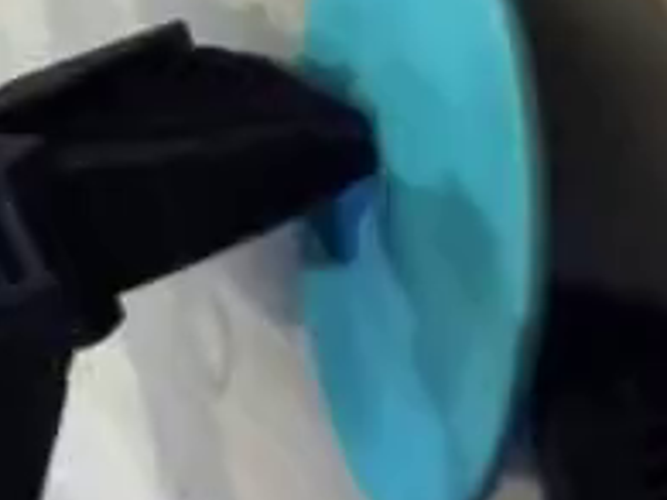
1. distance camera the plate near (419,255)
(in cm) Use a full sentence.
The plate near (419,255) sits 22.1 cm from the camera.
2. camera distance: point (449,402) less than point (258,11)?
yep
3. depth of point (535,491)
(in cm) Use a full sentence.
The estimated depth of point (535,491) from the camera is 23.3 cm.
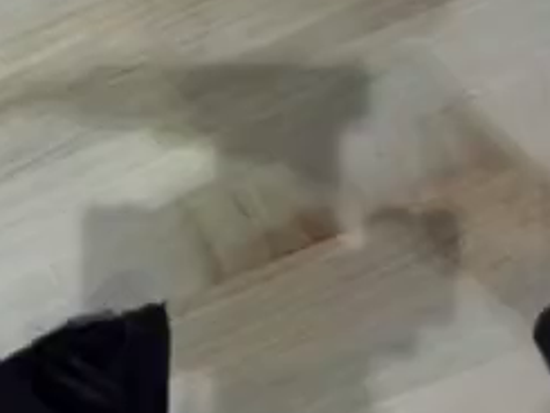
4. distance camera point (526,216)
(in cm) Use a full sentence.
Point (526,216) sits 44.7 cm from the camera.
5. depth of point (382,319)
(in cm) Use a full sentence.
The estimated depth of point (382,319) from the camera is 44.0 cm.
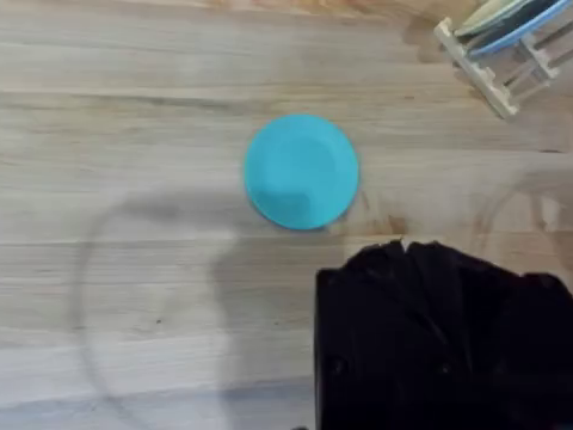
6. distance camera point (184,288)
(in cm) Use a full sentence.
Point (184,288) sits 41.7 cm from the camera.
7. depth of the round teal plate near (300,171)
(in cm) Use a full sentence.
The estimated depth of the round teal plate near (300,171) from the camera is 43.5 cm.
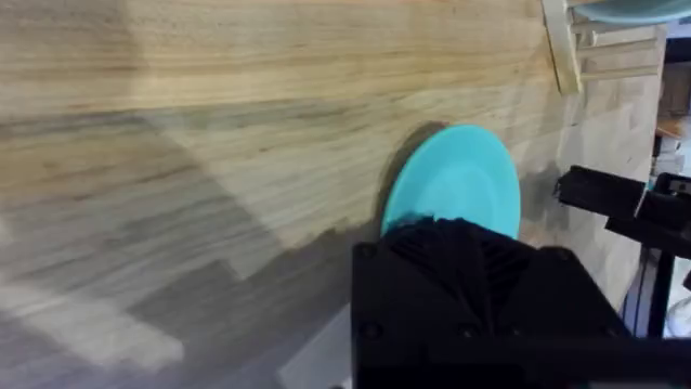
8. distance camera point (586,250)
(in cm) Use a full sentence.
Point (586,250) sits 55.2 cm from the camera.
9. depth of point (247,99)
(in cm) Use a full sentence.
The estimated depth of point (247,99) from the camera is 13.2 cm.
